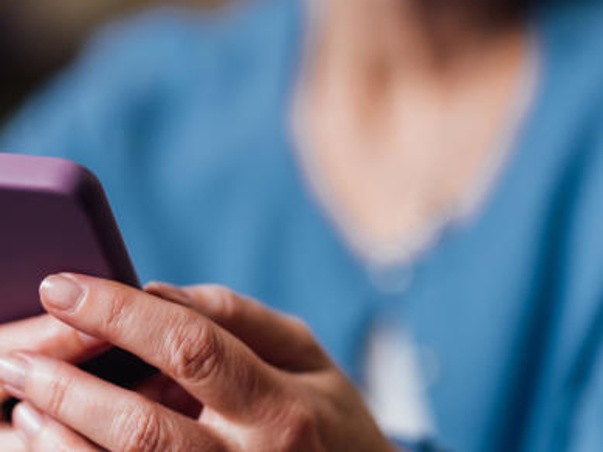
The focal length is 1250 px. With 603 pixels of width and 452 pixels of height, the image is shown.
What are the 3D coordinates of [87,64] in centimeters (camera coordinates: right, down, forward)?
(-19, -14, 110)

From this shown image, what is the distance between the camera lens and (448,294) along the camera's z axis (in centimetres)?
81

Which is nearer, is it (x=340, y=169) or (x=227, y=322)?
(x=227, y=322)

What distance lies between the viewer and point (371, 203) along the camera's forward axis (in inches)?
34.6

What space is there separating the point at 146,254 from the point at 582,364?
1.10 feet

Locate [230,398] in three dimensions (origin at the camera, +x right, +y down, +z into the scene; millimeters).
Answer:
(-25, 61, 441)

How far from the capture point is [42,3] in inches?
75.0

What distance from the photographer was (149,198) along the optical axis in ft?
3.10

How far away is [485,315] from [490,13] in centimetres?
23

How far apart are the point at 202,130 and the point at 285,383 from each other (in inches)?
20.3

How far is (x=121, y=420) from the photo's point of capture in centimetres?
43

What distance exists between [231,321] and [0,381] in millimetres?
94

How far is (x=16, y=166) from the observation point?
0.41 metres

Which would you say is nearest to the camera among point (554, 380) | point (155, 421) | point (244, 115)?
point (155, 421)

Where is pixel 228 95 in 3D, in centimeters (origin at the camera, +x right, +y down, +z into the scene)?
(-6, -10, 97)

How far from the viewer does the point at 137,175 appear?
3.12 feet

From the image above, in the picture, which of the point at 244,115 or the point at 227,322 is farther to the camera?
the point at 244,115

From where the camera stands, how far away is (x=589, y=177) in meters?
0.82

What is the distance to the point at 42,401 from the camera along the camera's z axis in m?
0.44

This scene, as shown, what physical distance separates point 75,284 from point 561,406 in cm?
43

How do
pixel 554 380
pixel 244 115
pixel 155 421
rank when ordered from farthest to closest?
pixel 244 115 → pixel 554 380 → pixel 155 421

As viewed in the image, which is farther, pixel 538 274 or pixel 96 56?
pixel 96 56

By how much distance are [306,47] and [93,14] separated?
1.00 m
